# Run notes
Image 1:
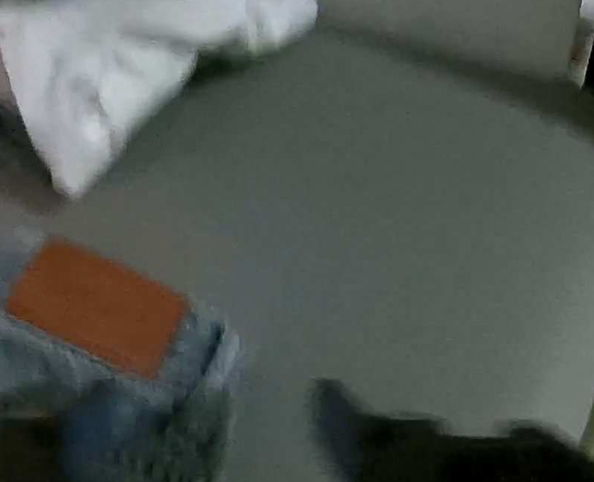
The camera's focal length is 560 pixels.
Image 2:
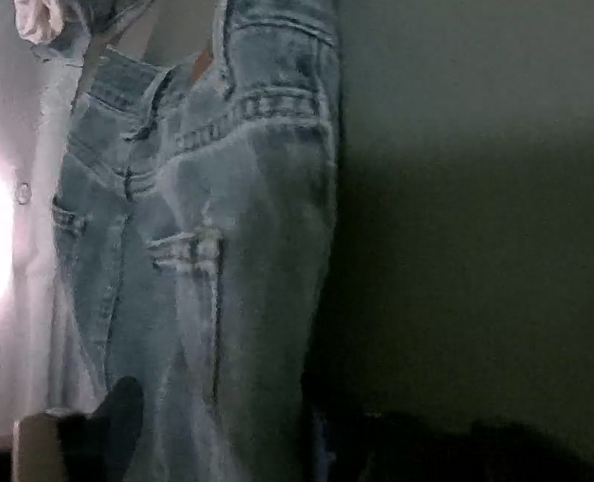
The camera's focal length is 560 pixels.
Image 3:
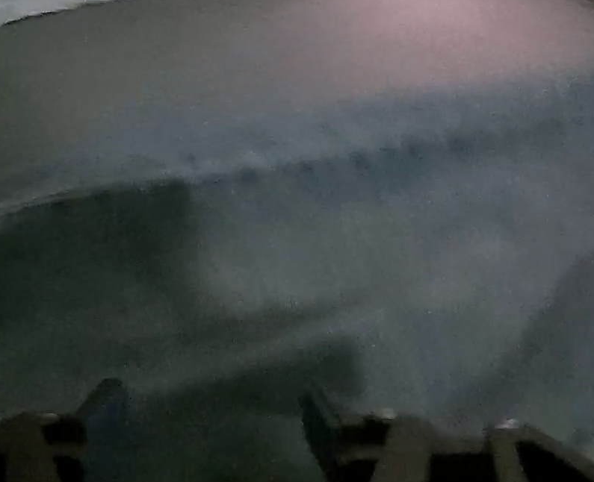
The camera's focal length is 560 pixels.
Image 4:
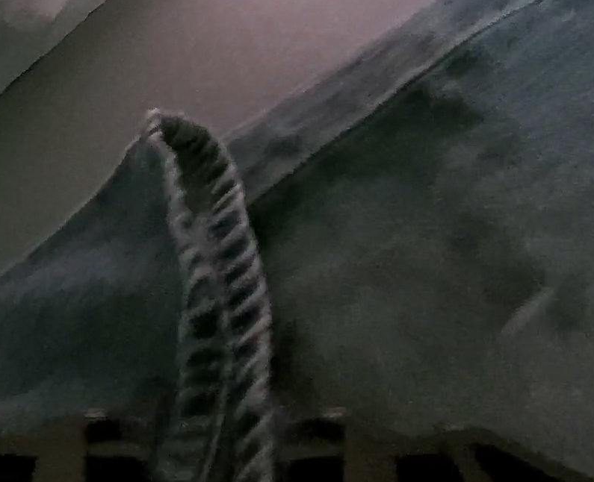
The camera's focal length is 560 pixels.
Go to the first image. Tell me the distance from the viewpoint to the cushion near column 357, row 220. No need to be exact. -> Estimated at 313 mm.
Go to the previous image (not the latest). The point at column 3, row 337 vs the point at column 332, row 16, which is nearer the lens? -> The point at column 3, row 337 is closer.
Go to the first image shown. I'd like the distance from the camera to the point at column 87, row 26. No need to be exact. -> Roughly 280 mm from the viewpoint.
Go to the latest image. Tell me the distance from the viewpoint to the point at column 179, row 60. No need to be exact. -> I'd estimate 391 mm.
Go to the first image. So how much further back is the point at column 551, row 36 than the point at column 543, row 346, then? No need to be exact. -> Around 186 mm, I think.
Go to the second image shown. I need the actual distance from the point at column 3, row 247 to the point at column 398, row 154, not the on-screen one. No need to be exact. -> Estimated: 627 mm.
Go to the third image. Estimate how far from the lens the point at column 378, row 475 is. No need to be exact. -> Roughly 76 mm.
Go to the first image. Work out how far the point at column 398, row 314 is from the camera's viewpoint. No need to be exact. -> It's roughly 265 mm from the lens.
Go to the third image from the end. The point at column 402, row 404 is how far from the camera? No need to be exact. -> I'd say 139 mm.
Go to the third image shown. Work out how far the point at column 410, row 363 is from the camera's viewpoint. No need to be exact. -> Looks like 233 mm.
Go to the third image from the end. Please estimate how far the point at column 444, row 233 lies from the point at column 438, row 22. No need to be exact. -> Estimated: 56 mm.
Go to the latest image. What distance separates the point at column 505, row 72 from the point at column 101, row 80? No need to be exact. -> About 352 mm, straight-line.
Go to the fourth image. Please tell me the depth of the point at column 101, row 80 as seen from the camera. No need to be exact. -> That's 448 mm.
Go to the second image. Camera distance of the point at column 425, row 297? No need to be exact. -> 137 mm, roughly.
